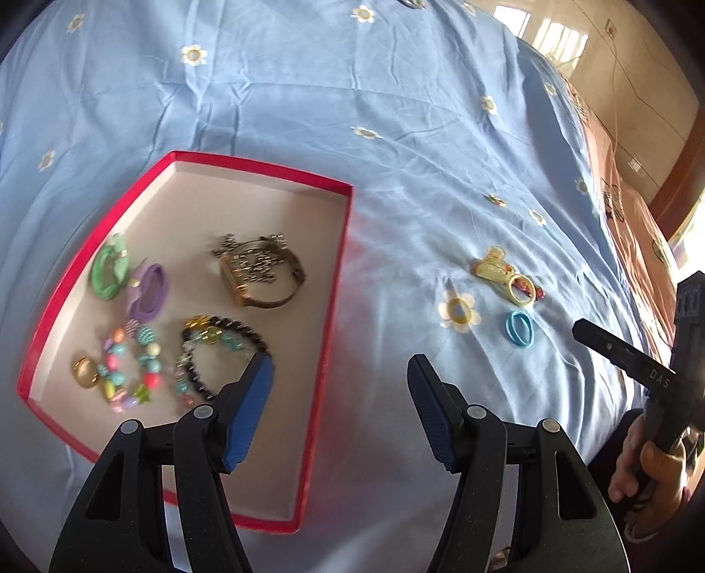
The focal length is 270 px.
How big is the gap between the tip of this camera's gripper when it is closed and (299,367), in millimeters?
50

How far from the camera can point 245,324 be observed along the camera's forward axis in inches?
7.01

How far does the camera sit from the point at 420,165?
34.5 cm

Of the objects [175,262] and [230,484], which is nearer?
[230,484]

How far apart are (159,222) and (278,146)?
0.561 feet

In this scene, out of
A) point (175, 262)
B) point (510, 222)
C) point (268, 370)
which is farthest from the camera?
point (510, 222)

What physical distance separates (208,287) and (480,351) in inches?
8.74

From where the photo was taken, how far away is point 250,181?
259 millimetres

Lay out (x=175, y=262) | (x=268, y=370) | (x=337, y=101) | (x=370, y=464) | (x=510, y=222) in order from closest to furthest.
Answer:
(x=268, y=370)
(x=370, y=464)
(x=175, y=262)
(x=510, y=222)
(x=337, y=101)

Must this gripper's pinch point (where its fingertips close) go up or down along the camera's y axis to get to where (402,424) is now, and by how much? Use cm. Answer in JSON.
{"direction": "down", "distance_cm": 4.9}

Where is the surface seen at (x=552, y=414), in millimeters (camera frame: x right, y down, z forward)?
(189, 111, 168)

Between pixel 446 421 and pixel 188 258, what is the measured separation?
209 mm

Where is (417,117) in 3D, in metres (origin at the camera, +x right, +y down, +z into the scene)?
(0.142, -0.316, 0.410)

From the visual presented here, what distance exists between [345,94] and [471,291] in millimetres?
383

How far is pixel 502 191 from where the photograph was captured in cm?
39.2

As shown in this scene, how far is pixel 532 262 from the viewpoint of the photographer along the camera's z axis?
28.7cm

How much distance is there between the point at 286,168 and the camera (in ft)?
0.82

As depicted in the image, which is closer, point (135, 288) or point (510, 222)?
point (135, 288)

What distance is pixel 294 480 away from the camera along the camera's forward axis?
12.8 centimetres

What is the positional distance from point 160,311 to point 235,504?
0.14 meters

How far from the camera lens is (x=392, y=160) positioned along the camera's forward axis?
0.34 metres

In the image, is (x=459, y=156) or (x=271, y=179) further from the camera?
(x=459, y=156)

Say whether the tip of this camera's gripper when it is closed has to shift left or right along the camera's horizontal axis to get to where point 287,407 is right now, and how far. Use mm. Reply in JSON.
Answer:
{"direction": "left", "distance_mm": 32}

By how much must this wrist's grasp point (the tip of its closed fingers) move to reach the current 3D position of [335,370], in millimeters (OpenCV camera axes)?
(-2, 17, 41)

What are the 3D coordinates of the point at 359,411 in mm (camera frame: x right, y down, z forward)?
(12, 75, 156)

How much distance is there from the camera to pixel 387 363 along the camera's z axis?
17.9cm

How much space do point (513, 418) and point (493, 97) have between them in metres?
0.62
